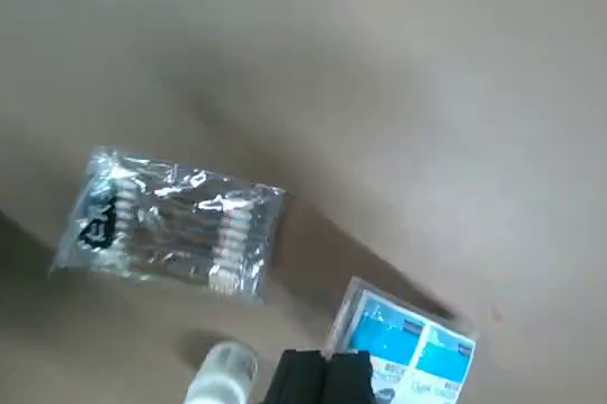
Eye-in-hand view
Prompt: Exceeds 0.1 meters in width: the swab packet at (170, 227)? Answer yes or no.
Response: No.

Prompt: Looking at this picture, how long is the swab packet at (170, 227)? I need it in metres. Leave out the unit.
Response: 0.115

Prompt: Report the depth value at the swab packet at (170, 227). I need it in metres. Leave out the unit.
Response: 0.249

